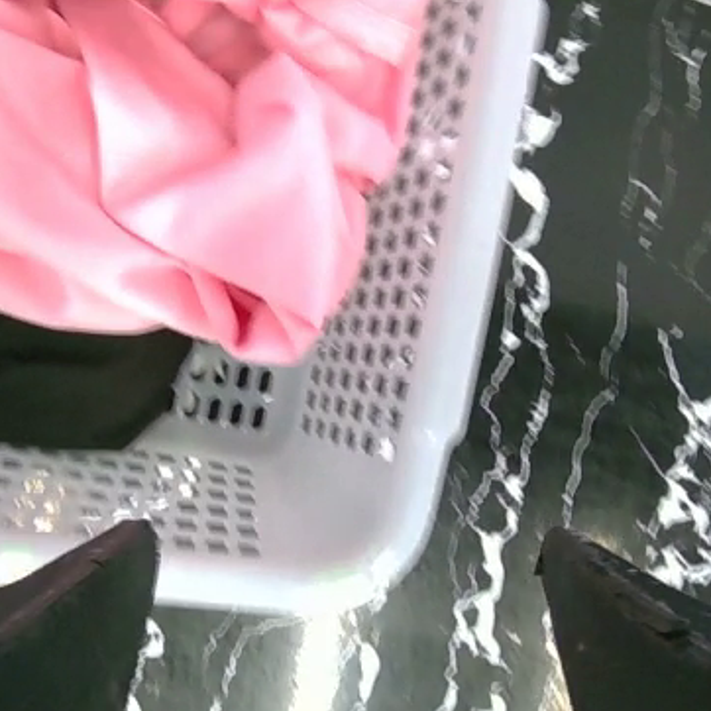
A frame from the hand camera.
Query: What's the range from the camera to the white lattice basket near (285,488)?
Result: 11.8 in.
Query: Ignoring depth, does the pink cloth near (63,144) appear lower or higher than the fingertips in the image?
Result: Higher.
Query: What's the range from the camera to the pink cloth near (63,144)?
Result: 9.9 in.
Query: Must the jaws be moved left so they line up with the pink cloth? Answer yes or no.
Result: Yes.
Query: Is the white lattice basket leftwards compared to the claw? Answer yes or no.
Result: Yes.
